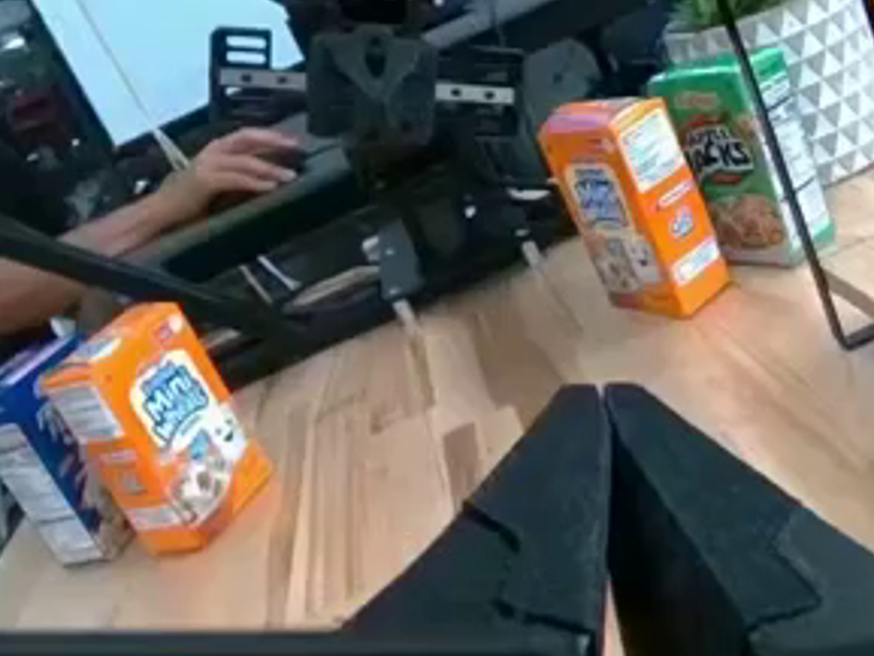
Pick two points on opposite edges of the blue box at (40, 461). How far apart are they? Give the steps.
True span ≈ 13.1 cm
Endpoints: (15, 359), (66, 564)
Span in pixels = √((66 - 15)² + (564 - 359)²) = 211 px
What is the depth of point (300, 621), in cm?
45.1
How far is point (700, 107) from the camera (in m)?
0.575
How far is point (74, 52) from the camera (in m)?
2.848
